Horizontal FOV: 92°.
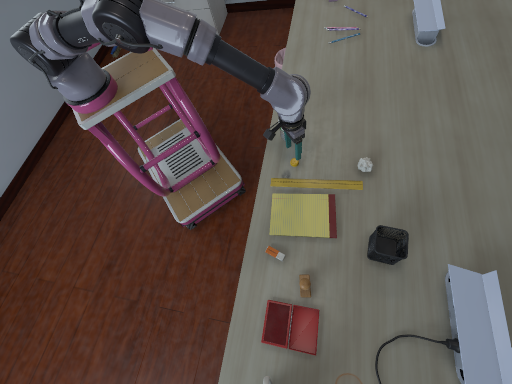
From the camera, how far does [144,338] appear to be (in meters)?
1.46

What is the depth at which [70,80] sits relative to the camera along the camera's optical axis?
0.78m

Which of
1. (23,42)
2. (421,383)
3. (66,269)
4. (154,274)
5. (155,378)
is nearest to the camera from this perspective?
(421,383)

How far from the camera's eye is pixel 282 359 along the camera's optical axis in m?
0.66

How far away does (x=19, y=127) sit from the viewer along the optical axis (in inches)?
83.65

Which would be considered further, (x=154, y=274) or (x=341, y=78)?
(x=154, y=274)

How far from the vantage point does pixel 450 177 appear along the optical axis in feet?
2.60

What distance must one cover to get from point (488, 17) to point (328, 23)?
667mm

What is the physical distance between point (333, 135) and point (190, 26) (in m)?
0.63

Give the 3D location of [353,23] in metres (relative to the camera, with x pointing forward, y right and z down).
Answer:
(1.204, 0.473, -0.817)

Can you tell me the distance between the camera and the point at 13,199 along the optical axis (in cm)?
211.9

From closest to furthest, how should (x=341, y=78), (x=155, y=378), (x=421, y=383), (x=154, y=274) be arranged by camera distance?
1. (x=421, y=383)
2. (x=341, y=78)
3. (x=155, y=378)
4. (x=154, y=274)

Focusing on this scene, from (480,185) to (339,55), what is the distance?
2.508 feet

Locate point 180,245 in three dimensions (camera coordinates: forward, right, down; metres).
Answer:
(1.674, -0.509, 0.361)

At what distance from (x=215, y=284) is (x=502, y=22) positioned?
1.87 meters

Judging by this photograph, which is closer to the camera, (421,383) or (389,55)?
(421,383)

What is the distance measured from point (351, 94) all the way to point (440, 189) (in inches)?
19.36

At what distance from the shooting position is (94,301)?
5.271ft

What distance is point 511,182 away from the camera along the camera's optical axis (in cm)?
75.5

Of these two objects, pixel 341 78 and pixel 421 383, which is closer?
pixel 421 383

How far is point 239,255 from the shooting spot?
1574mm

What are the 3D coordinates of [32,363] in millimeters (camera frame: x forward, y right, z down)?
(1504, -1353, 1038)

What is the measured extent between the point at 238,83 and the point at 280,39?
2.206 ft
